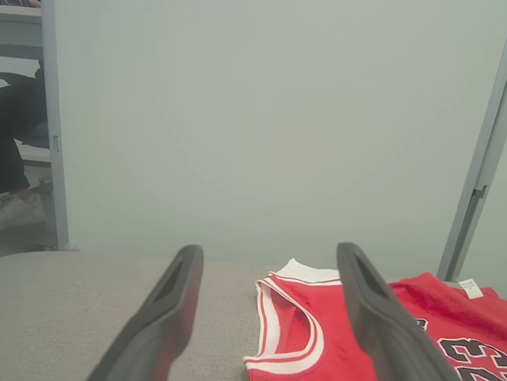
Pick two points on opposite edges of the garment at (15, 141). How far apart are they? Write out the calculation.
Real size ≈ 43.4 cm
Endpoints: (0, 88), (28, 186)
Apparent size = √((28 - 0)² + (186 - 88)²) = 102 px
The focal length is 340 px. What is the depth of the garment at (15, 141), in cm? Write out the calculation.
Depth = focal length × real size / apparent size = 340 × 43.4 / 102 = 144.7 cm
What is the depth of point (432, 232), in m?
0.863
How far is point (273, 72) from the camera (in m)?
0.716
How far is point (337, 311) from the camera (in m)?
0.410
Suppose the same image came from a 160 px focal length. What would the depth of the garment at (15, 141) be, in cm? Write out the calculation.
Depth = focal length × real size / apparent size = 160 × 43.4 / 102 = 68.1 cm
